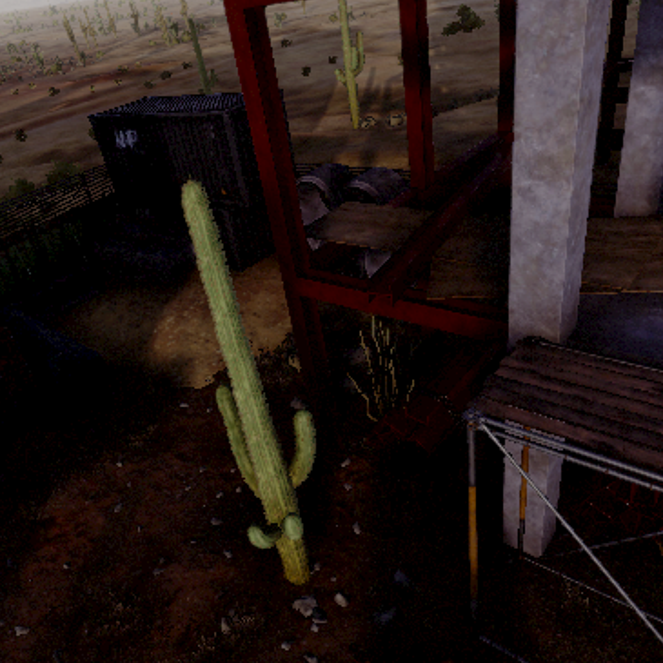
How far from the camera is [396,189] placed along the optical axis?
15808mm

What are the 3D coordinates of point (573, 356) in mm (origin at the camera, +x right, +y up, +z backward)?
(2588, -285, -6309)

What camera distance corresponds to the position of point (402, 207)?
10948 mm

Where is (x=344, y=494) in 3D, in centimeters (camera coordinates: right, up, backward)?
(22, -297, -1040)

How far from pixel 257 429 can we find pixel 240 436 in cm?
93

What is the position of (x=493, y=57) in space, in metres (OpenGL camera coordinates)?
(16.28, 27.61, -60.74)

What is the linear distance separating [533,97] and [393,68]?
64.3 meters

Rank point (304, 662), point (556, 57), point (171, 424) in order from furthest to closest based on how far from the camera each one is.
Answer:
point (171, 424) → point (304, 662) → point (556, 57)

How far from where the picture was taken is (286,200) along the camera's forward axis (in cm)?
890

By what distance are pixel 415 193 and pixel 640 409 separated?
7136mm

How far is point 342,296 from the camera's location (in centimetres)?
879

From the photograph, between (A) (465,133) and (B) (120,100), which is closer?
(A) (465,133)

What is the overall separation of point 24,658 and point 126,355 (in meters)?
8.41

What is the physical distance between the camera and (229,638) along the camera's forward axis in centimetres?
825

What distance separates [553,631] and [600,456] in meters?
4.10

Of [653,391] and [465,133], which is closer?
[653,391]

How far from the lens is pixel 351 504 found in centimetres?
1019

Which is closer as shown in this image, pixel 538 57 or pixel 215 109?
pixel 538 57

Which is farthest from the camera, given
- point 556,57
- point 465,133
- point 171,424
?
point 465,133

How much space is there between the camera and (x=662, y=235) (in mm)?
8540

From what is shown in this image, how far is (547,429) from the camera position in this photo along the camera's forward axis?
5428mm

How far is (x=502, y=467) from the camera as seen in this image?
391 inches

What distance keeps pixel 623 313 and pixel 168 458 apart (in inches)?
349
